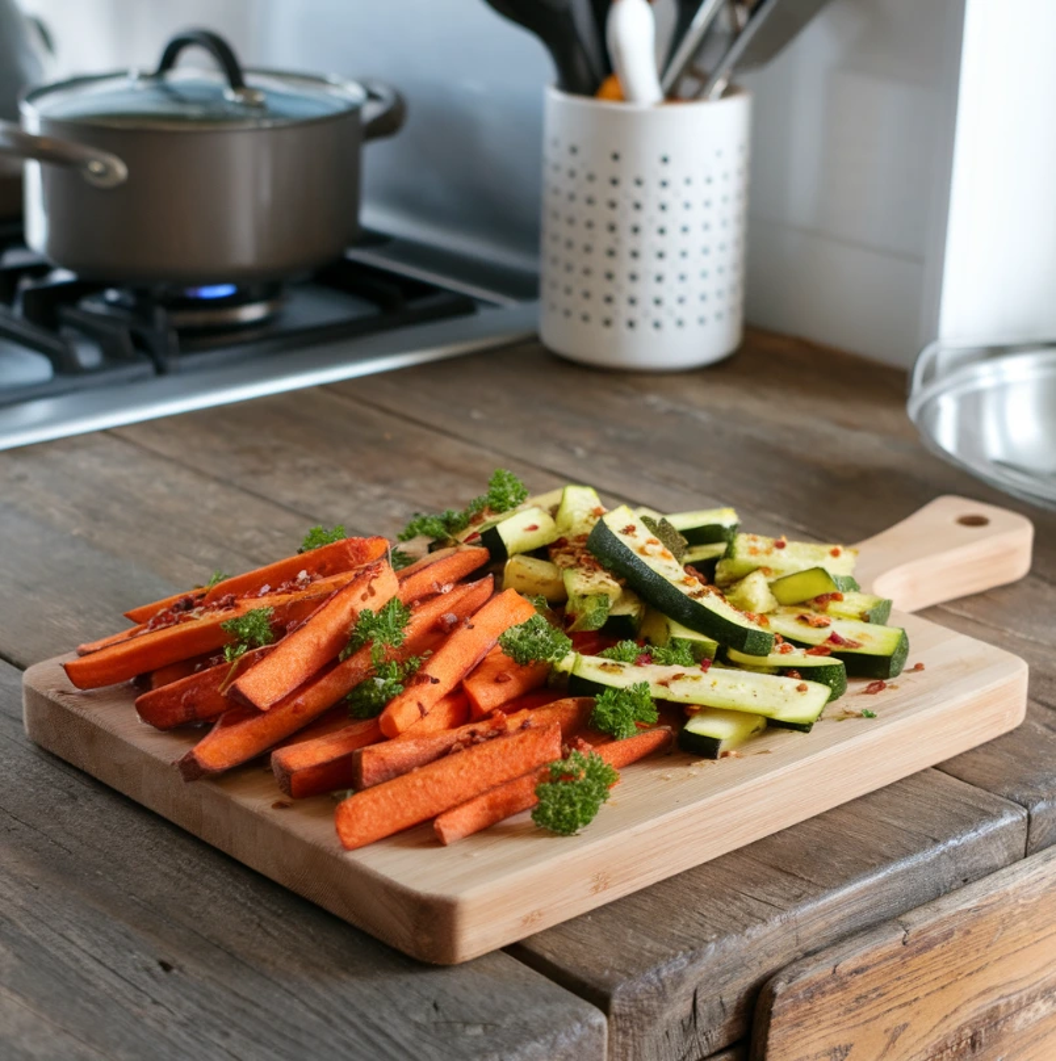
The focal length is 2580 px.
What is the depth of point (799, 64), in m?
1.56
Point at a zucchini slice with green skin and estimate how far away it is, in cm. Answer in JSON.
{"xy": [704, 687], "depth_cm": 97.5}
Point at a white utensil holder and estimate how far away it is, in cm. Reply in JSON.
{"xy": [642, 230], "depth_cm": 146.5}
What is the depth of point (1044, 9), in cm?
139.8
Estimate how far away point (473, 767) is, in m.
0.92
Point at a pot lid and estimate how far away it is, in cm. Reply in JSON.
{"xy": [197, 93], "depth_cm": 151.2}
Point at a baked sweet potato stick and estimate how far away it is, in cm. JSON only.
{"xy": [322, 690], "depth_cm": 95.6}
